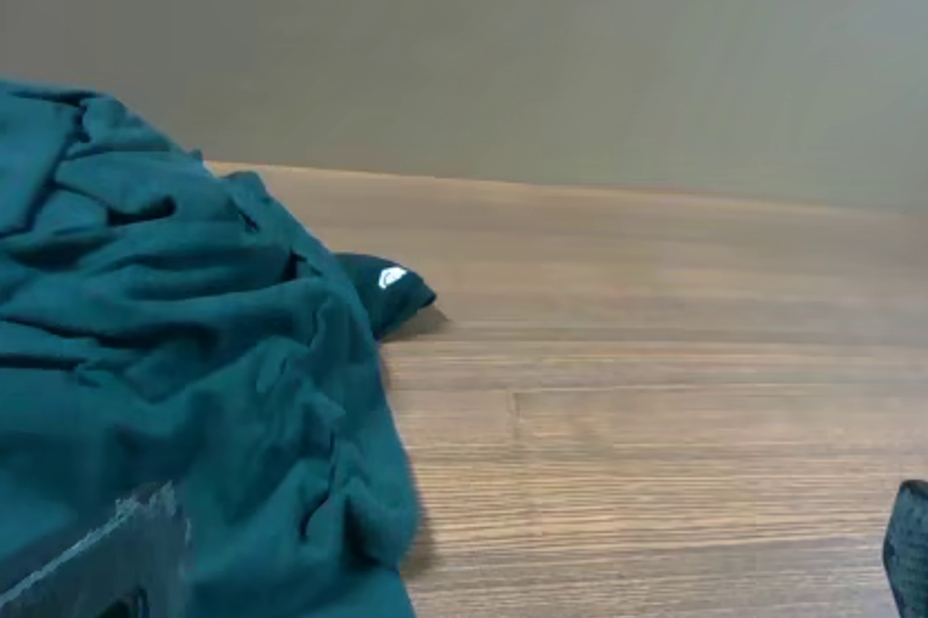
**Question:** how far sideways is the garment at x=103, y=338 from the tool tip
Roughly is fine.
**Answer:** It comes to 17 centimetres left.

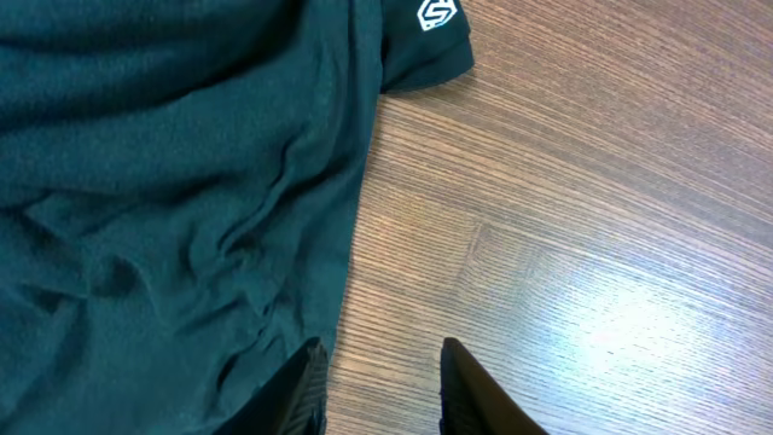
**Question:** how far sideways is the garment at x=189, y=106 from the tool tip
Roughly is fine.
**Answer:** It comes to 6 centimetres left.

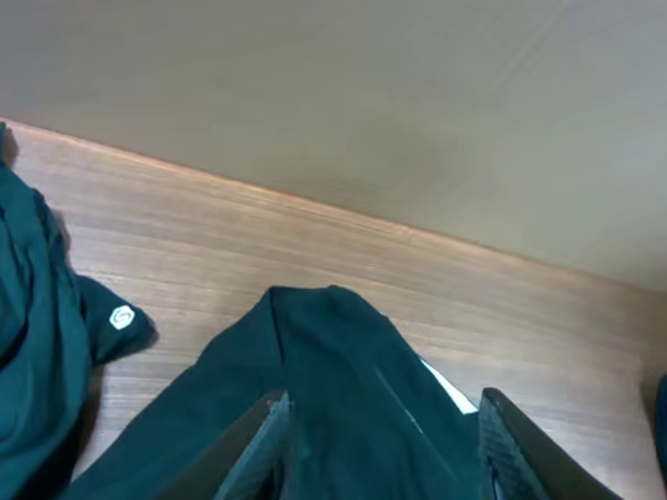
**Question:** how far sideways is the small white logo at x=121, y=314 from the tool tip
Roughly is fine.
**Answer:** It comes to 23 centimetres left.

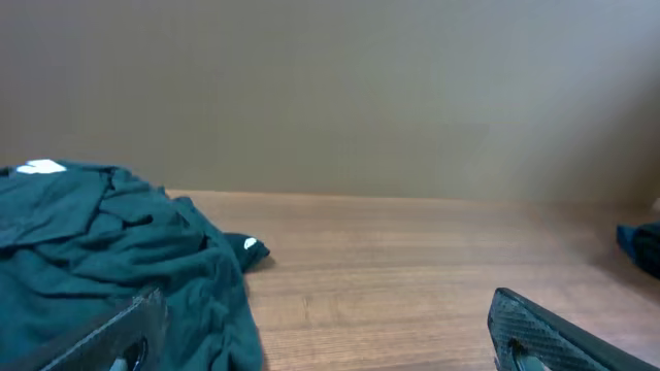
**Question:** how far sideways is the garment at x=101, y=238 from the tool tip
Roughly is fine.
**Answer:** It comes to 22 centimetres left.

